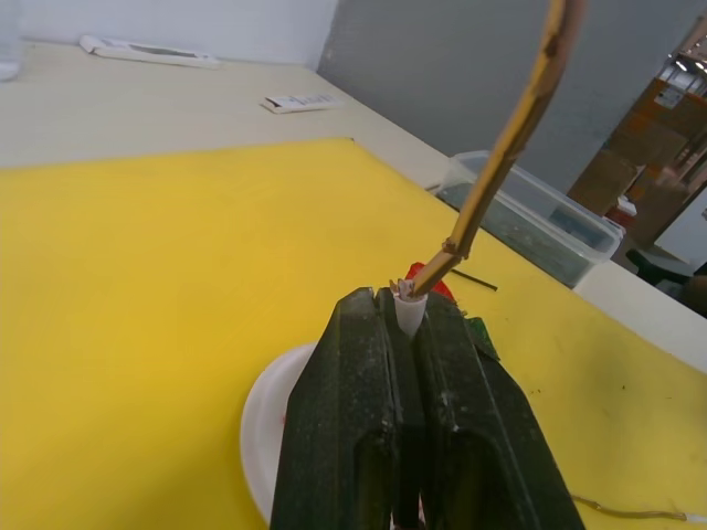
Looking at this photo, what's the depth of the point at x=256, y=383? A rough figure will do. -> 0.21 m.
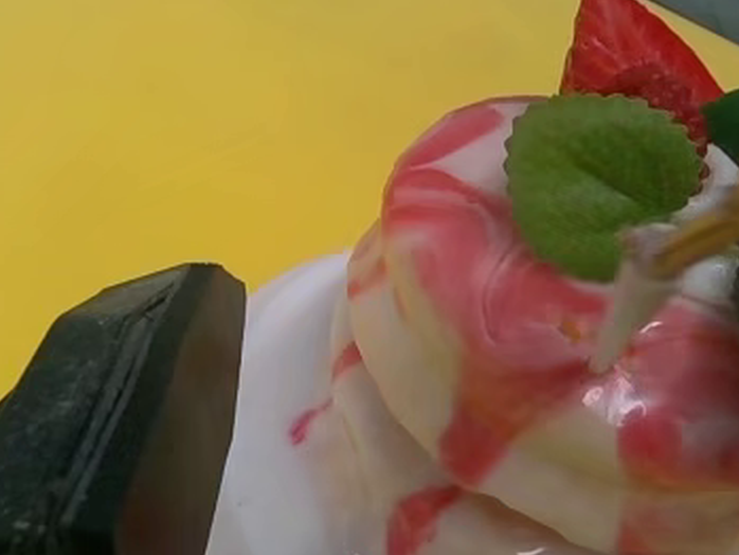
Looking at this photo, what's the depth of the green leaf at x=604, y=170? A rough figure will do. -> 0.10 m.
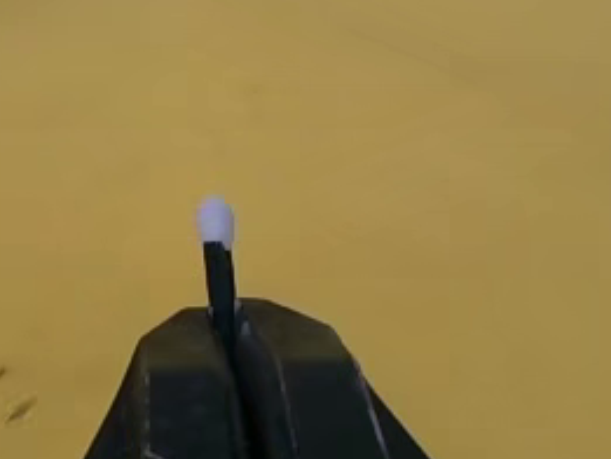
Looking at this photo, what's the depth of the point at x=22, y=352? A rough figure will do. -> 0.13 m.
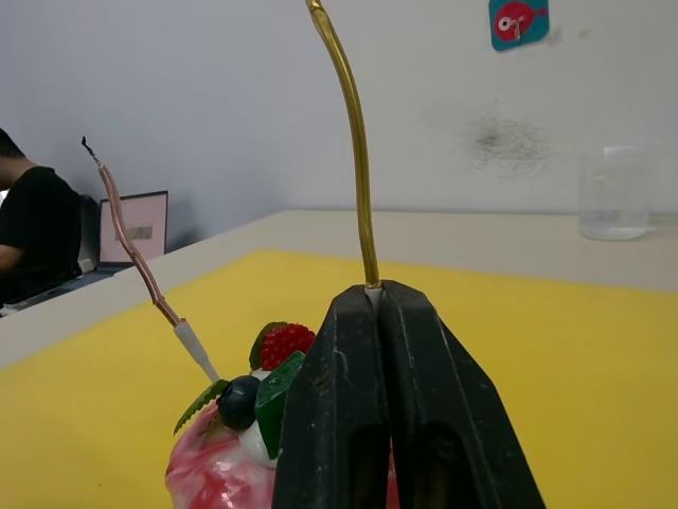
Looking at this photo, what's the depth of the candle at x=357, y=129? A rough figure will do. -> 0.09 m.
